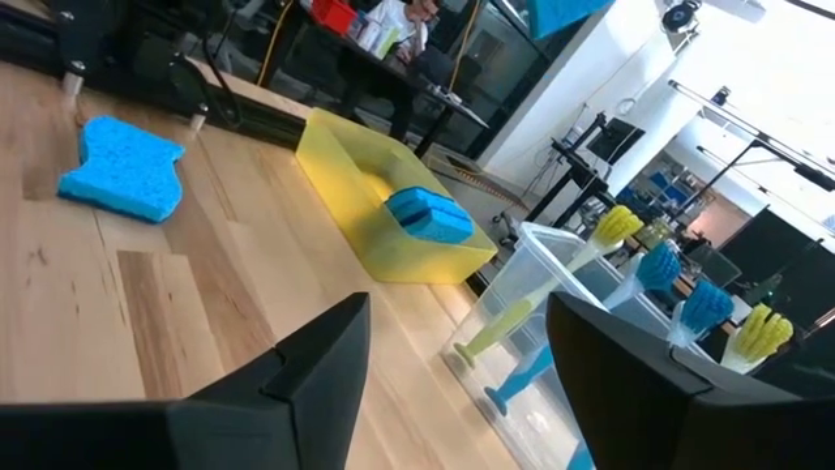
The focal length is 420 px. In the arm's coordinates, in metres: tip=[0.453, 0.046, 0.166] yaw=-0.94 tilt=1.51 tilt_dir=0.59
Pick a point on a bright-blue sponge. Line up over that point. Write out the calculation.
Bright-blue sponge: at (123, 180)
Where the gripper would land: below the picture
Offset right in the picture: about -0.180 m
Offset up in the picture: about 0.198 m
Picture right, in the arm's axes = (cos(yaw), sin(yaw)) = (cos(-0.94), sin(-0.94)) = (0.590, -0.808)
Picture up, in the arm's axes = (-sin(yaw), cos(yaw)) = (0.808, 0.590)
Move = offset right * picture right + offset up * picture up = -0.180 * (0.590, -0.808) + 0.198 * (0.808, 0.590) = (0.054, 0.262) m
Goal = tip + move = (0.453, 0.046) + (0.054, 0.262) = (0.507, 0.308) m
Distance to move = sqrt(0.054^2 + 0.262^2) = 0.268 m
Lined up to begin with (within 0.02 m)? 0.268 >= 0.02, so no
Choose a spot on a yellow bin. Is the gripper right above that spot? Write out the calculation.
Yellow bin: at (407, 261)
Where the gripper would land: below the picture
Offset right in the picture: about 0.053 m
Offset up in the picture: about 0.300 m
Picture right, in the arm's axes = (cos(yaw), sin(yaw)) = (cos(-0.94), sin(-0.94)) = (0.590, -0.808)
Picture up, in the arm's axes = (-sin(yaw), cos(yaw)) = (0.808, 0.590)
Move = offset right * picture right + offset up * picture up = 0.053 * (0.590, -0.808) + 0.300 * (0.808, 0.590) = (0.274, 0.134) m
Goal = tip + move = (0.453, 0.046) + (0.274, 0.134) = (0.727, 0.180) m
Distance to move = sqrt(0.274^2 + 0.134^2) = 0.305 m
Lined up (within 0.02 m)? 0.305 >= 0.02, so no
